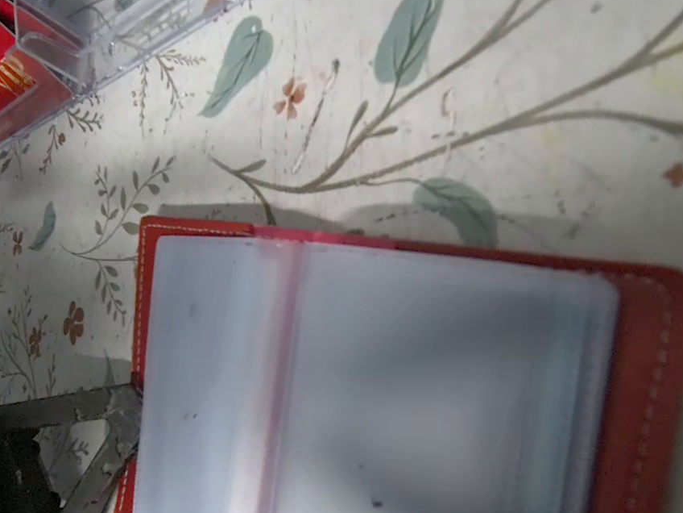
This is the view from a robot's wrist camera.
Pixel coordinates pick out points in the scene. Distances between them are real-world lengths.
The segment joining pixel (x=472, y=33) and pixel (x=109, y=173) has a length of 14.8 cm.
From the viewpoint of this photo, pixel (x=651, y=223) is 10.0 cm away.
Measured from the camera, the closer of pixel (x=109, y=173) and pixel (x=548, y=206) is pixel (x=548, y=206).
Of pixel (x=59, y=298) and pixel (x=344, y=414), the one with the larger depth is pixel (x=59, y=298).
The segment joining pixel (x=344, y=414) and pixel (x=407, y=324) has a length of 2.4 cm.
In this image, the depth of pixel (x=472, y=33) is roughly 12.5 cm.
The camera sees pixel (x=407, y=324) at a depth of 11.0 cm.
